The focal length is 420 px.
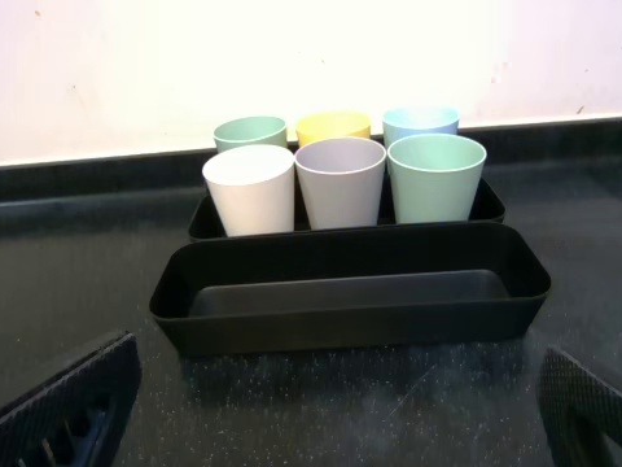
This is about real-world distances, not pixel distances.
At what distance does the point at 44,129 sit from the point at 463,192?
48.1 centimetres

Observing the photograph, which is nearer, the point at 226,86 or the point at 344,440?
the point at 344,440

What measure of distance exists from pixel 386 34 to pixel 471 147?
0.548 ft

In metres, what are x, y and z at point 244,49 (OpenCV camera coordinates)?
(-0.070, -0.193, 0.442)

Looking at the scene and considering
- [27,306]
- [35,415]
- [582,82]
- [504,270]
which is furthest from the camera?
[582,82]

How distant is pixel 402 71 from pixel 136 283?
0.33 metres

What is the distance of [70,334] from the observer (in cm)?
32.7

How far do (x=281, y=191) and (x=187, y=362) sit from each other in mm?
144

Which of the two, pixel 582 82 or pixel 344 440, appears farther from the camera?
pixel 582 82

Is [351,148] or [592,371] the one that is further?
[351,148]

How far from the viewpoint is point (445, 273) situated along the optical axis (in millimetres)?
328

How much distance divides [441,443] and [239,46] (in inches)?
15.92

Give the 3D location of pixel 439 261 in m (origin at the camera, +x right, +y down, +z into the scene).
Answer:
(0.100, 0.022, 0.325)

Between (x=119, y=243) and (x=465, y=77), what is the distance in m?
0.40

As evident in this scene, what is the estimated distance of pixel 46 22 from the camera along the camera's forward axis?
1.448 feet

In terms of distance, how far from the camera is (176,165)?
514 millimetres

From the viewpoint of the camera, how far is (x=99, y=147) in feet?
1.68

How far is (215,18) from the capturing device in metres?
0.43

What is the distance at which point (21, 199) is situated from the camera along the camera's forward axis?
0.54 metres

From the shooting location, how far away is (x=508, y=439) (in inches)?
8.81

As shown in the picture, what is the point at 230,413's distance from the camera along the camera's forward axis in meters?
0.26

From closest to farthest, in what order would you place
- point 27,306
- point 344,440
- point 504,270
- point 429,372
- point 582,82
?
point 344,440 → point 429,372 → point 504,270 → point 27,306 → point 582,82

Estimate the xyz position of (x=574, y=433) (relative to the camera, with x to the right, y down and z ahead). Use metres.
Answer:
(0.053, 0.040, 0.083)
